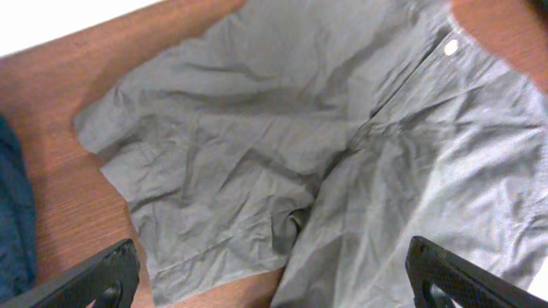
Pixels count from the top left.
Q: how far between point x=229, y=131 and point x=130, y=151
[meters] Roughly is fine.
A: 0.12
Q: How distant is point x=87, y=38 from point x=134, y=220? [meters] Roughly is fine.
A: 0.24
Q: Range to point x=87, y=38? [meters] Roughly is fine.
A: 0.35
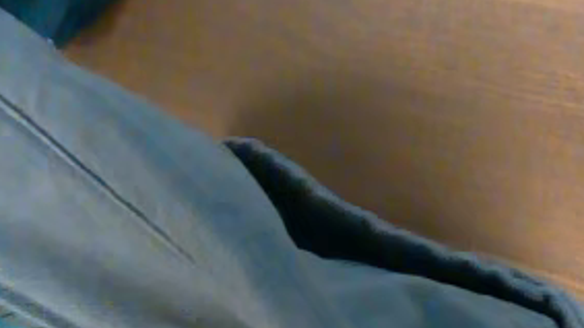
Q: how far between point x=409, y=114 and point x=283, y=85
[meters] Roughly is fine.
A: 0.13
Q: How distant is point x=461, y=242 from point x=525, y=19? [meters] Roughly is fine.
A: 0.22
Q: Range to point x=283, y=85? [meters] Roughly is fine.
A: 0.66
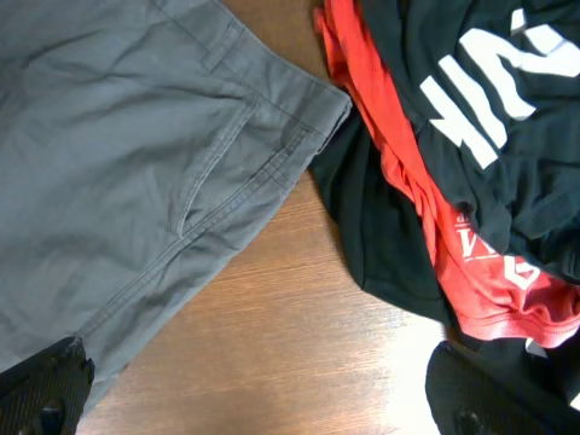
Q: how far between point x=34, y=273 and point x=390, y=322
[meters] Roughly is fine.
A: 0.34
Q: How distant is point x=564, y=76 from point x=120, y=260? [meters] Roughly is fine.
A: 0.39
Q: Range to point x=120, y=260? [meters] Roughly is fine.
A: 0.35
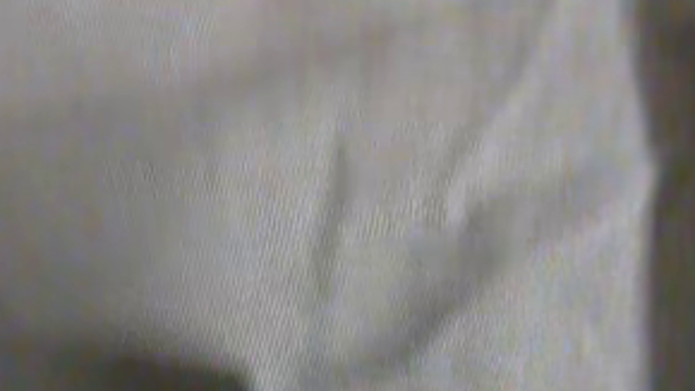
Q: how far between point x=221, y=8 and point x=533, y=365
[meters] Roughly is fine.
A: 0.07
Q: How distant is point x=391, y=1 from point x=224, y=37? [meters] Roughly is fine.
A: 0.03
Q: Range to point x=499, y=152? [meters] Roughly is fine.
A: 0.12
